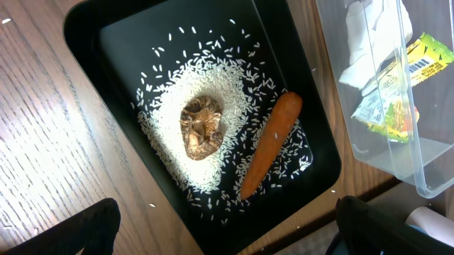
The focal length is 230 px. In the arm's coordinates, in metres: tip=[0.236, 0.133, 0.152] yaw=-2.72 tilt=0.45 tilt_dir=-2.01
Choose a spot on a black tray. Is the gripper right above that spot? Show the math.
Black tray: pixel (104, 47)
Where the gripper would land: (175, 135)
Offset right in the image ≈ -0.062 m
Offset up in the image ≈ 0.086 m
Image right, in the arm's axes = (cos(yaw), sin(yaw)) = (cos(-2.72), sin(-2.72)) = (-0.912, -0.409)
Image up, in the arm's axes = (-sin(yaw), cos(yaw)) = (0.409, -0.912)
Move = offset right · image right + offset up · image up = -0.062 · (-0.912, -0.409) + 0.086 · (0.409, -0.912) = (0.092, -0.053) m
Target = tip + move = (0.236, 0.133) + (0.092, -0.053) = (0.328, 0.080) m
Distance to move = √(0.092² + (-0.053)²) = 0.106 m
Lined up (within 0.02 m)? 0.106 ≥ 0.02, so no
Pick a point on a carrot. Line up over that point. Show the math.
Carrot: pixel (289, 105)
Where the gripper would land: (175, 135)
Offset right in the image ≈ 0.118 m
Offset up in the image ≈ 0.033 m
Image right, in the arm's axes = (cos(yaw), sin(yaw)) = (cos(-2.72), sin(-2.72)) = (-0.912, -0.409)
Image up, in the arm's axes = (-sin(yaw), cos(yaw)) = (0.409, -0.912)
Move = offset right · image right + offset up · image up = 0.118 · (-0.912, -0.409) + 0.033 · (0.409, -0.912) = (-0.094, -0.078) m
Target = tip + move = (0.236, 0.133) + (-0.094, -0.078) = (0.142, 0.055) m
Distance to move = √((-0.094)² + (-0.078)²) = 0.122 m
Lined up before the move (within 0.02 m)? 0.122 ≥ 0.02, so no
